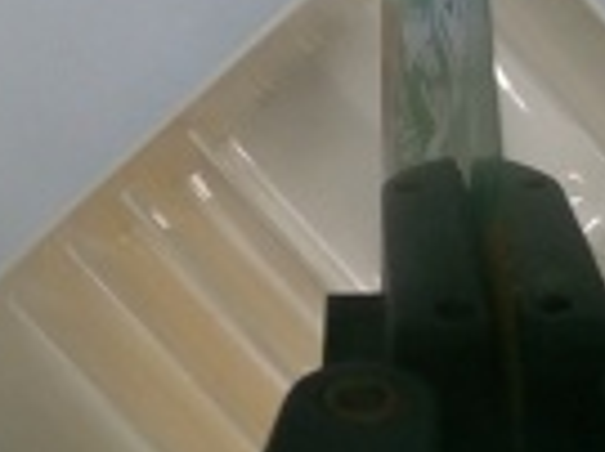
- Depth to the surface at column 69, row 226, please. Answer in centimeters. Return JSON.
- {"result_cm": 32.6}
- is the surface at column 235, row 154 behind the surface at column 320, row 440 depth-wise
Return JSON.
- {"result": true}
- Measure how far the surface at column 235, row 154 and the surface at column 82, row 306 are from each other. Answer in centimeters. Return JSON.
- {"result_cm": 7.7}
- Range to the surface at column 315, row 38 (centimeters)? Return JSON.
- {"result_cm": 35.6}
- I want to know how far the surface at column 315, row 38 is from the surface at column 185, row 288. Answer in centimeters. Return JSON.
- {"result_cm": 10.5}
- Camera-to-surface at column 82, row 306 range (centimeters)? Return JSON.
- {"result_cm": 34.4}
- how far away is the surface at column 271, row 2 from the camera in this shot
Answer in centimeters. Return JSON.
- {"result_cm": 36.3}
